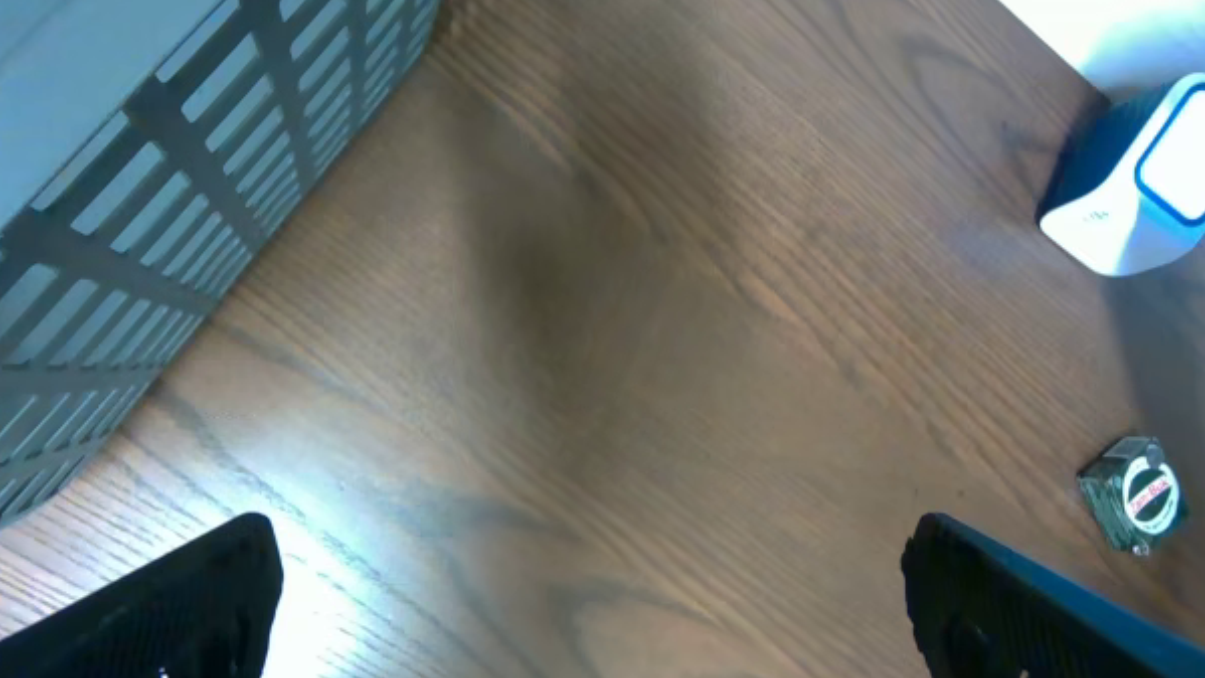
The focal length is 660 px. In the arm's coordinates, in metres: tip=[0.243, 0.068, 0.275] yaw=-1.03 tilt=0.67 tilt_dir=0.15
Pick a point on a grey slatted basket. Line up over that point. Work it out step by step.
Grey slatted basket: pixel (79, 300)
Where the gripper would land: (435, 455)
Offset right in the image ≈ -0.114 m
Offset up in the image ≈ 0.052 m
Image right, in the arm's axes = (cos(yaw), sin(yaw)) = (cos(-1.03), sin(-1.03)) = (0.515, -0.857)
Image up, in the arm's axes = (-sin(yaw), cos(yaw)) = (0.857, 0.515)
Move = offset right · image right + offset up · image up = -0.114 · (0.515, -0.857) + 0.052 · (0.857, 0.515) = (-0.014, 0.124) m
Target = tip + move = (0.243, 0.068) + (-0.014, 0.124) = (0.229, 0.192) m
Distance to move = √((-0.014)² + 0.124²) = 0.125 m
Lined up to begin with (within 0.02 m)? 0.125 ≥ 0.02, so no
